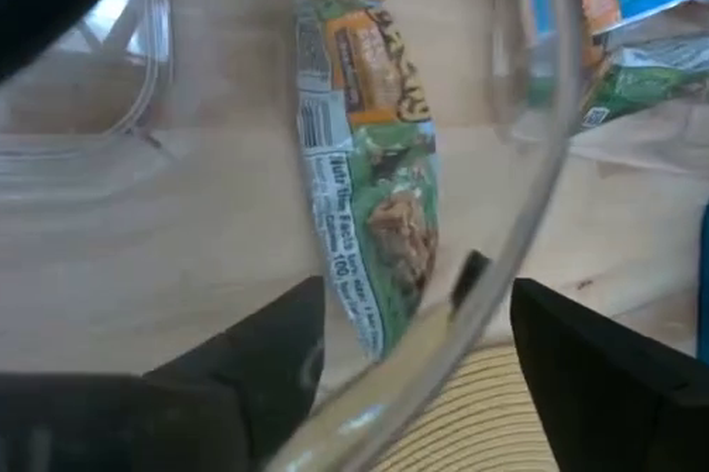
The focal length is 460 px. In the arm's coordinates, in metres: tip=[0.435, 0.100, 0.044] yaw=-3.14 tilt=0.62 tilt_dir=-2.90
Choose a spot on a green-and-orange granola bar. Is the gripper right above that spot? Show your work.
Green-and-orange granola bar: at (372, 205)
Going straight down, the gripper lands at: (369, 276)
Offset right in the image ≈ 0.002 m
Offset up in the image ≈ 0.020 m
Image right, in the arm's axes = (cos(yaw), sin(yaw)) = (cos(-3.14), sin(-3.14)) = (-1.000, -0.002)
Image up, in the arm's axes = (-sin(yaw), cos(yaw)) = (0.002, -1.000)
Move = offset right · image right + offset up · image up = 0.002 · (-1.000, -0.002) + 0.020 · (0.002, -1.000) = (-0.002, -0.020) m
Target = tip + move = (0.435, 0.100) + (-0.002, -0.020) = (0.433, 0.080) m
Distance to move = √((-0.002)² + (-0.020)²) = 0.02010 m
Lined up (within 0.02 m)? 0.02010 ≥ 0.02, so no
